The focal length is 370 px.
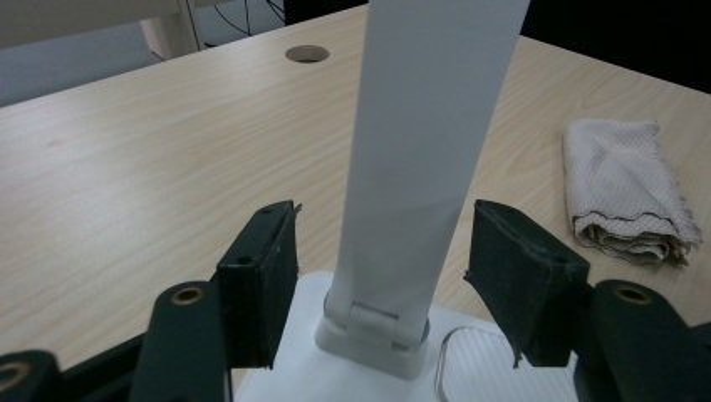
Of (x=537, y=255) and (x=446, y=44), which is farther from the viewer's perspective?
(x=446, y=44)

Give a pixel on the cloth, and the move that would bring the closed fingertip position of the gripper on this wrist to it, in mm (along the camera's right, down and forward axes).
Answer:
(624,190), offset (163, -15, 117)

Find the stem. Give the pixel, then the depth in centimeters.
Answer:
(428, 124), 10.9 centimeters

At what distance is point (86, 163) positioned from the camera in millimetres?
262

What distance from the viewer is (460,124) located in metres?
0.107

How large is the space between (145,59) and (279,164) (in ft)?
6.474

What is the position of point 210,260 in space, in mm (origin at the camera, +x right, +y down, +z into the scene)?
(-82, 33, 206)

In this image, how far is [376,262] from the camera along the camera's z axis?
5.23 inches

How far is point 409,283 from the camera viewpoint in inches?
5.27

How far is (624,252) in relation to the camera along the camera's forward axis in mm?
218

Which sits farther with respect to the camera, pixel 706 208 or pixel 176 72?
pixel 176 72

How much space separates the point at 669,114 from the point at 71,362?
1.595 ft

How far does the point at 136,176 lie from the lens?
0.253 m

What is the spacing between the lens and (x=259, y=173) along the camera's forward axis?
26.1cm

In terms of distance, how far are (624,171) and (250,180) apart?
0.258 m

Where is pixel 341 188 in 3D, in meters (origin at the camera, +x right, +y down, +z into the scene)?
(-0.010, -0.009, 0.253)

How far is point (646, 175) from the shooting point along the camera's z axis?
249 mm

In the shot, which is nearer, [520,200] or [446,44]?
[446,44]

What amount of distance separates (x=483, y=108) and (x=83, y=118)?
335 mm
